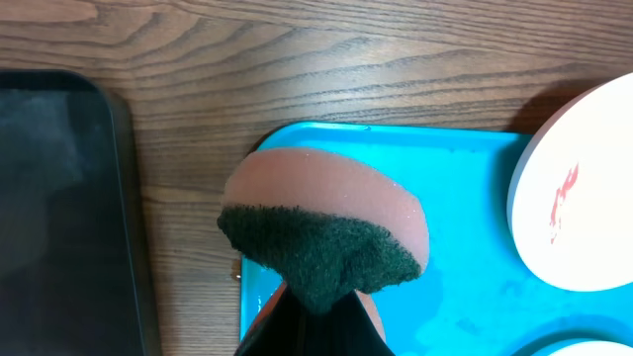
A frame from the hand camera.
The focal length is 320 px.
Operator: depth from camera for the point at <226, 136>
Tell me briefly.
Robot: Maybe 24.0 centimeters.
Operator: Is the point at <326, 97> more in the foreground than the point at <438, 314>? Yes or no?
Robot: Yes.
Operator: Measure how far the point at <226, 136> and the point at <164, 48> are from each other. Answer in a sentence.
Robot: They're about 7.3 centimeters apart.
